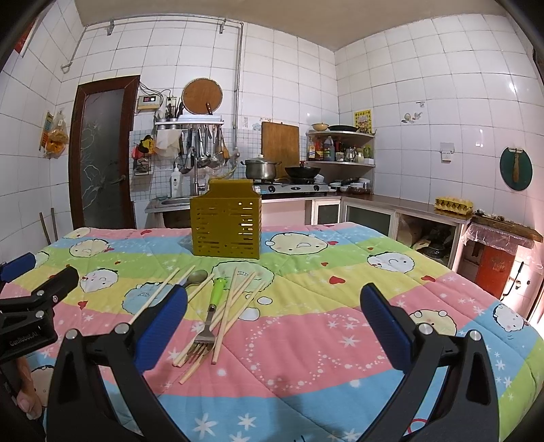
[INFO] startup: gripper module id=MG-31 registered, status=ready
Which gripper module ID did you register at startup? The gripper module registered at startup was MG-31.
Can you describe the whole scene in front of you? I'm looking across a surface covered with a bright striped, cartoon-patterned cloth, with a small pile of utensils and a gold container on it. Behind it is a kitchen with white tiled walls, a counter, cookware and hanging utensils. Black gripper parts show at the edges of my view.
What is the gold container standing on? It is standing on the colourful cloth with the cartoon pattern.
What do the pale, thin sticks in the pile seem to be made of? They seem to be made of wood.
Guess how far the colourful cartoon quilt located at 340,289 is from the lens. (in inches) 11.9
